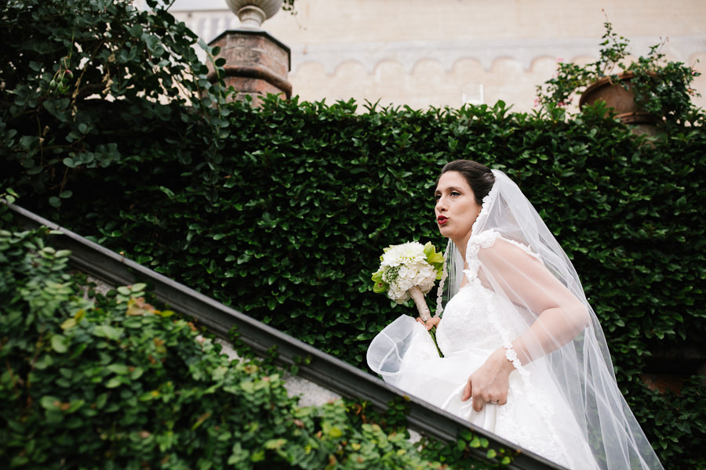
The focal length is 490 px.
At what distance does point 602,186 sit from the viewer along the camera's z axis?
362 cm

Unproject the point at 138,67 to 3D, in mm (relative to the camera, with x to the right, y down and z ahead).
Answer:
(-1423, -1111, 3244)

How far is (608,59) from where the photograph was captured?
469cm

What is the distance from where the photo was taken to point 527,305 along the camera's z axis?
7.04 ft

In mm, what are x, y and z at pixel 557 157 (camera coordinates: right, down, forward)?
(1513, -578, 3623)

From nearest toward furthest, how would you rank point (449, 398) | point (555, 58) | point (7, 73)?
point (449, 398)
point (7, 73)
point (555, 58)

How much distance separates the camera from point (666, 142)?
12.1 ft

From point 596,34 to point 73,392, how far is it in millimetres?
8343

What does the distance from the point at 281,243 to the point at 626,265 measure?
240 centimetres

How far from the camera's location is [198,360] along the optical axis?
4.75 ft

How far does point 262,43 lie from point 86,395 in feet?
13.0

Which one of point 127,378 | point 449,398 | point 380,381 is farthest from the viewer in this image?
point 449,398

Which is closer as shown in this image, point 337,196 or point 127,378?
point 127,378

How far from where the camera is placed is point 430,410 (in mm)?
1589

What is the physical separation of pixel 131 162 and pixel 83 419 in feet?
8.10

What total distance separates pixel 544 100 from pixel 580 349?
3.33m

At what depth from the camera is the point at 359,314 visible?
3281 mm

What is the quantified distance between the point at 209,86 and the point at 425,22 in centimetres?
536

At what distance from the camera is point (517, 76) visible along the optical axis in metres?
7.36

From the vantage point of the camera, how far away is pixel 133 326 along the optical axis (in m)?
1.39

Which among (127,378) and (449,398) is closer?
(127,378)

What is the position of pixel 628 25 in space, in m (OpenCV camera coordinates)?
(4.22, -3.21, 7.49)
